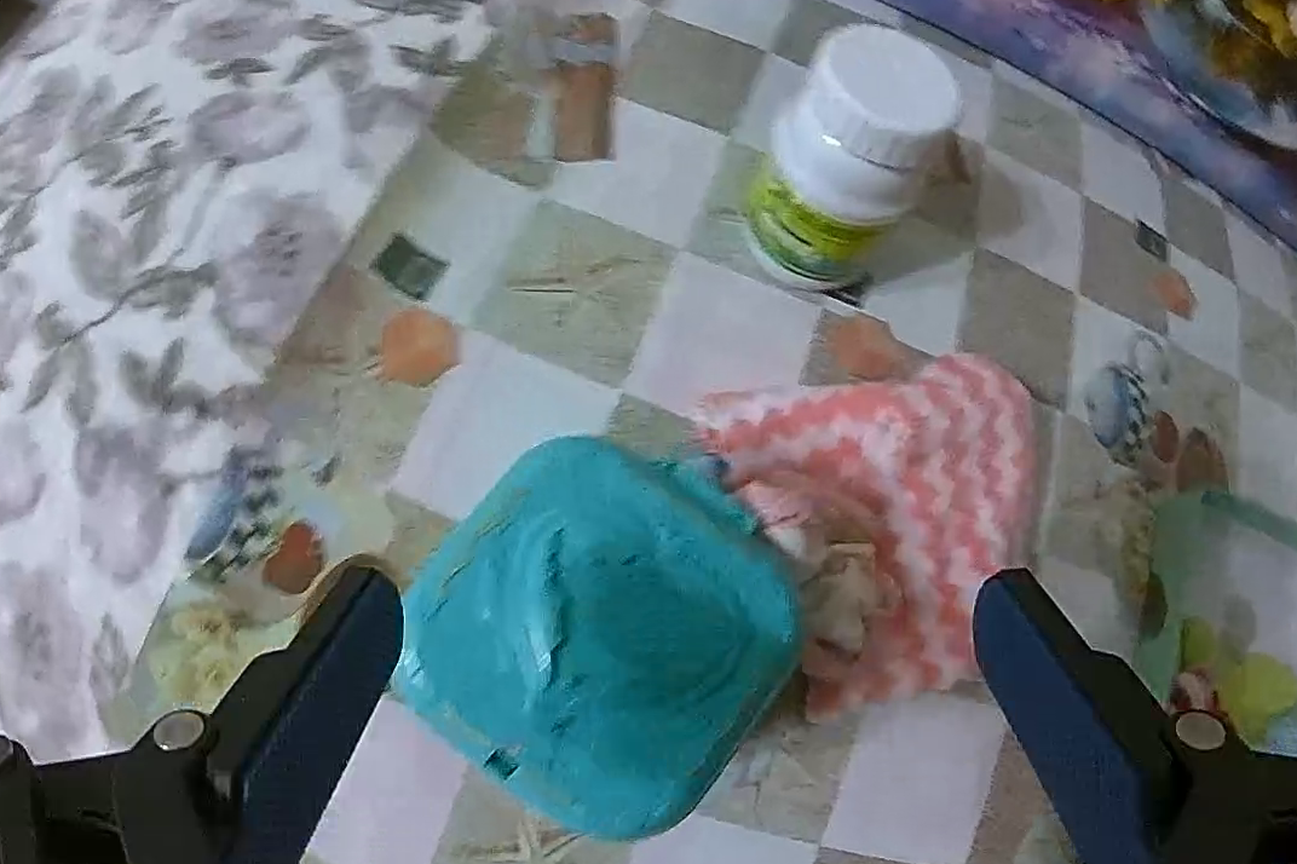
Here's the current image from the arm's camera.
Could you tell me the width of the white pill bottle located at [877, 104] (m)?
roughly 0.056 metres

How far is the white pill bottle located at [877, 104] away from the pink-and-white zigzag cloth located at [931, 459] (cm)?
roughly 12.2 centimetres

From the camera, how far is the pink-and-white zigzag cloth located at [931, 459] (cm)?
roughly 25.0 centimetres

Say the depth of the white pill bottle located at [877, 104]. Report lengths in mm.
roughly 215 millimetres

